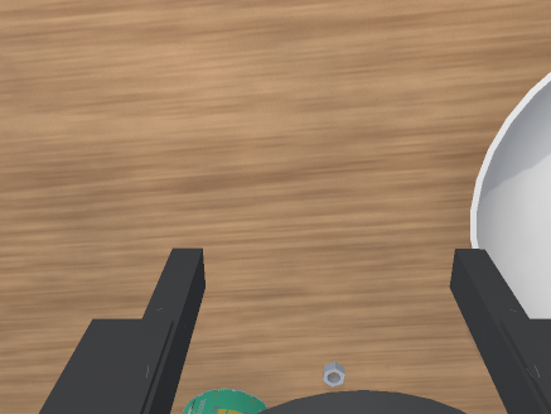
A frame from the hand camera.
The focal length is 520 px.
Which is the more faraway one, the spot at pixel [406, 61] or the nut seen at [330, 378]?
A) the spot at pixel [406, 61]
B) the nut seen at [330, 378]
B
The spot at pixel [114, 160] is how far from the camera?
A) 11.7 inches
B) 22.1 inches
A
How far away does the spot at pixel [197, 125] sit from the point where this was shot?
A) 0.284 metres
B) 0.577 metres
A
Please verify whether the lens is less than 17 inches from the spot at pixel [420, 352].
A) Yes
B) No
A
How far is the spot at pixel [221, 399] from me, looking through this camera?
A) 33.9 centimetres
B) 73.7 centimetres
A
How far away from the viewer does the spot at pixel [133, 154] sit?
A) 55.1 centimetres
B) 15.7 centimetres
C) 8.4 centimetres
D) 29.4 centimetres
D
